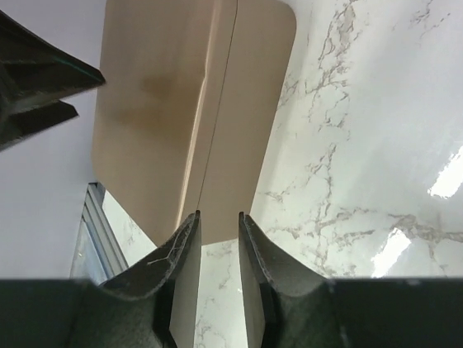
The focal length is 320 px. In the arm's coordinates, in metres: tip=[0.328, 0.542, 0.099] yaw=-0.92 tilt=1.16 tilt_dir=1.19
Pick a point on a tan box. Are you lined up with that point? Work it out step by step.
Tan box: pixel (196, 48)
Spot straight below the gripper: (320, 212)
Gap right in the picture ~ -0.036 m
Gap up in the picture ~ 0.098 m
Picture right, in the arm's axes = (cos(yaw), sin(yaw)) = (cos(-0.92), sin(-0.92)) = (0.606, -0.796)
Picture up, in the arm's axes = (-sin(yaw), cos(yaw)) = (0.796, 0.606)
Move = gap right * picture right + gap up * picture up = -0.036 * (0.606, -0.796) + 0.098 * (0.796, 0.606) = (0.056, 0.088) m
Target = tip + move = (0.328, 0.542) + (0.056, 0.088) = (0.384, 0.630) m
Distance to move = sqrt(0.056**2 + 0.088**2) = 0.104 m
Lined up (within 0.02 m)? 0.104 >= 0.02, so no
